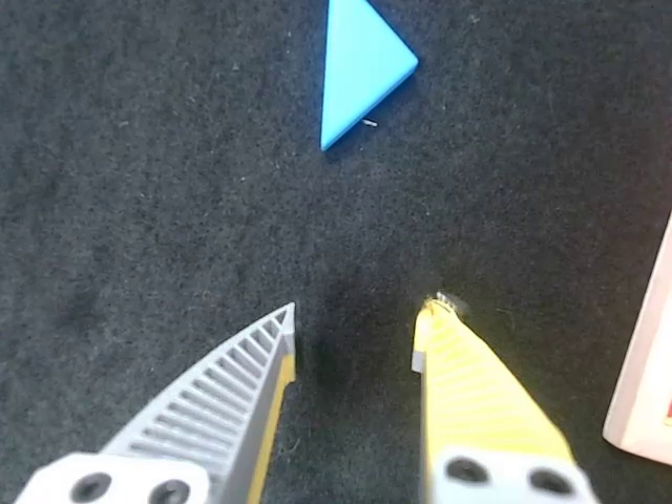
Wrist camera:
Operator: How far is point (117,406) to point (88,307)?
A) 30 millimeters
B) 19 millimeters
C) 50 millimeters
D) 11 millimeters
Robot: A
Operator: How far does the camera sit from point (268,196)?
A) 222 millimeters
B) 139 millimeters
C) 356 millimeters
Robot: B
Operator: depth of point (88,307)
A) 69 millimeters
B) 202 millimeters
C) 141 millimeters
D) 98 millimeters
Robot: C
